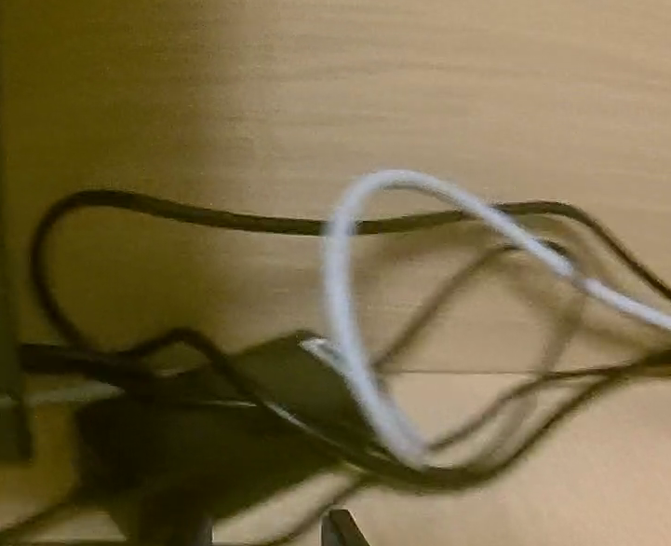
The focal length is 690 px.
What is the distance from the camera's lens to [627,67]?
27.9 cm

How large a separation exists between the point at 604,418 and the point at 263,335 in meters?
0.171

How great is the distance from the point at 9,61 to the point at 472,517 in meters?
0.252

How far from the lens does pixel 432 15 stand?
0.853 ft

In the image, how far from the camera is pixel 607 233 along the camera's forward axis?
1.009 feet

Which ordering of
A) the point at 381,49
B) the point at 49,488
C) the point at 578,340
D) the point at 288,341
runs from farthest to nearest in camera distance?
the point at 578,340
the point at 288,341
the point at 381,49
the point at 49,488

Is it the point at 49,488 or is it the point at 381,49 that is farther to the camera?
the point at 381,49

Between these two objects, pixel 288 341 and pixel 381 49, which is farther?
pixel 288 341

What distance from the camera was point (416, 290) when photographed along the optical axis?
314 millimetres

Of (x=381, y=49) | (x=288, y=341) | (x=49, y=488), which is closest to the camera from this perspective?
(x=49, y=488)

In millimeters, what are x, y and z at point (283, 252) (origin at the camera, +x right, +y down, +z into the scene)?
(-22, -9, 296)

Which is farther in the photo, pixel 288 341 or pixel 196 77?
pixel 288 341

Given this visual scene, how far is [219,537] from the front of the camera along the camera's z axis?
23.3 centimetres

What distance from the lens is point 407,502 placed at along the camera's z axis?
0.851ft

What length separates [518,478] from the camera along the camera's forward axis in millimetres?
279

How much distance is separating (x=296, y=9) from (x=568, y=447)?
0.721ft

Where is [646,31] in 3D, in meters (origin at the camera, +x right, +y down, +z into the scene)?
(0.138, -0.109, 0.273)

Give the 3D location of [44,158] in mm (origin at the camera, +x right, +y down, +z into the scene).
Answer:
(-115, -48, 260)

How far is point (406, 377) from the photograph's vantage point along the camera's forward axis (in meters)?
0.333

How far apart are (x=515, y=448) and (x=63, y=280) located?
0.686 feet

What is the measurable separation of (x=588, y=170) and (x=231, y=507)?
21.0 centimetres

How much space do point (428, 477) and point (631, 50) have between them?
20.3cm

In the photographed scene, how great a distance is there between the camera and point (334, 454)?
244 millimetres
